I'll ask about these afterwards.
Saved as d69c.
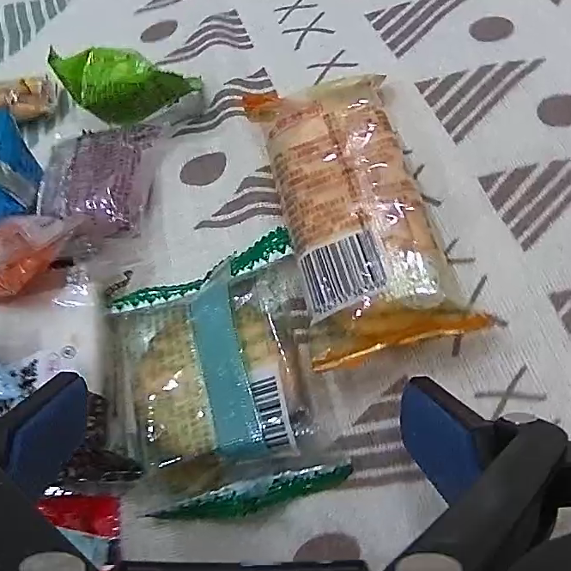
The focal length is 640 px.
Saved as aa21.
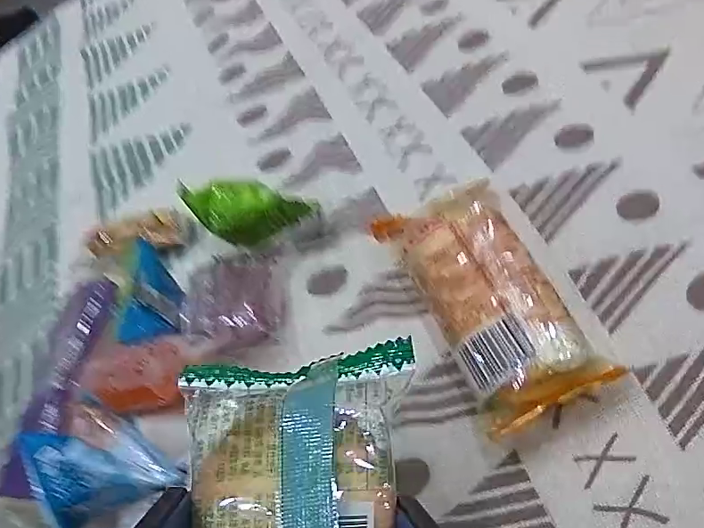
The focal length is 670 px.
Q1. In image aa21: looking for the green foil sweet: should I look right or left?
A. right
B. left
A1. B

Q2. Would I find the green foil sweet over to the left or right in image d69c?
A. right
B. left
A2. B

